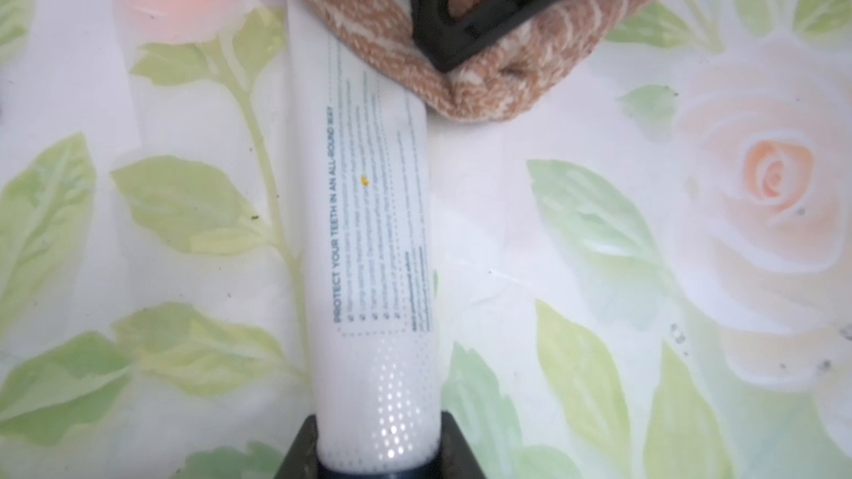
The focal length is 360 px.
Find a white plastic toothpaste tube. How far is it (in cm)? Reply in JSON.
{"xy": [358, 113], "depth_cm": 10.3}
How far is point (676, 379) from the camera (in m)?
0.11
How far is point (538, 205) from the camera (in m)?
0.12
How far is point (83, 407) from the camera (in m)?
0.10
